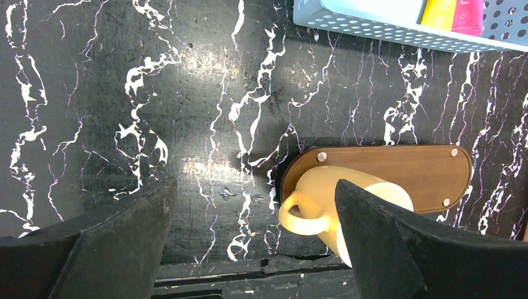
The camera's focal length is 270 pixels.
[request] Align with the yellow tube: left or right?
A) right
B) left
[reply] A
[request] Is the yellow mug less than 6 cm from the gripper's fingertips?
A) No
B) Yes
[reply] A
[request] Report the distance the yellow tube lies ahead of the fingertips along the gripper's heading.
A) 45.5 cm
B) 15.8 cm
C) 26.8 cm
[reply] C
